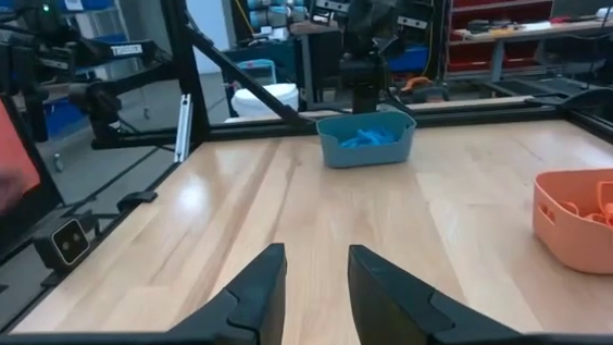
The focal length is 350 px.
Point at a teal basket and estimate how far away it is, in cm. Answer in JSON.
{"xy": [386, 157], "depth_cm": 56.0}
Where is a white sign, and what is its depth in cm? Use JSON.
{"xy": [123, 49], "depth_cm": 73.3}
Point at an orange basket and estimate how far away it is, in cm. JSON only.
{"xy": [591, 246], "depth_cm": 29.3}
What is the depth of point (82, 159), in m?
3.70
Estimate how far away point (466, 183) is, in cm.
48.4
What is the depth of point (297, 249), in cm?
39.6
